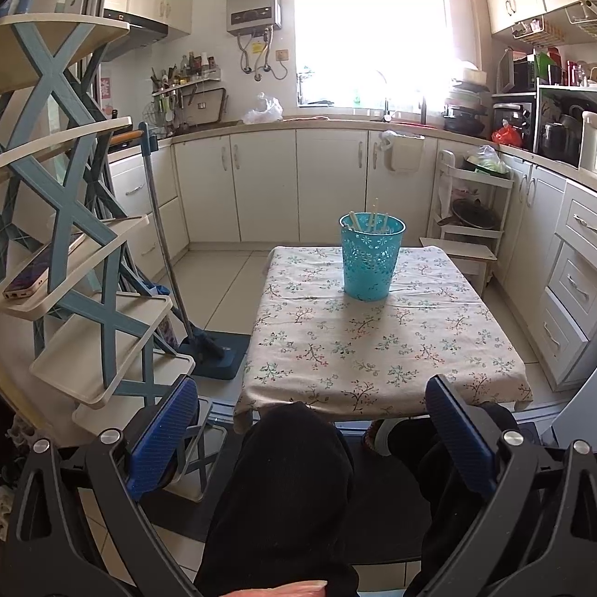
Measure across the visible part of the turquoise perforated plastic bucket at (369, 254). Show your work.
Real size: about 11.1 cm
Edge pixels: (342, 257), (397, 257)
Size in pixels = 397 - 342 = 55 px
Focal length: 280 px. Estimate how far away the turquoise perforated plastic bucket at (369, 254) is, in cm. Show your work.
Distance from the camera = focal length * real size / size in pixels = 280 * 11.1 / 55 = 56.5 cm
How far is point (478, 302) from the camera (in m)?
0.58
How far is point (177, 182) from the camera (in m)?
1.52
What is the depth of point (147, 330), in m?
0.41
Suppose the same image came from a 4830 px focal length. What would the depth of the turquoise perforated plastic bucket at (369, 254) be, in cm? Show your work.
Distance from the camera = focal length * real size / size in pixels = 4830 * 11.1 / 55 = 974.8 cm
